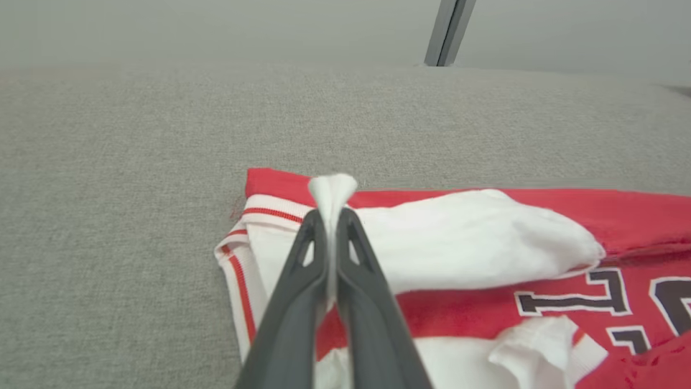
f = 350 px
I need to know which is nearer the camera, the spot at pixel x=170, y=219 or the spot at pixel x=60, y=275.
the spot at pixel x=60, y=275
distance camera the spot at pixel x=21, y=238
approx. 0.18 metres
For this image, determine the depth of the spot at pixel x=455, y=109.
approx. 0.32 metres
So how far away from us is the spot at pixel x=14, y=143 in this picture?
approx. 0.24 metres
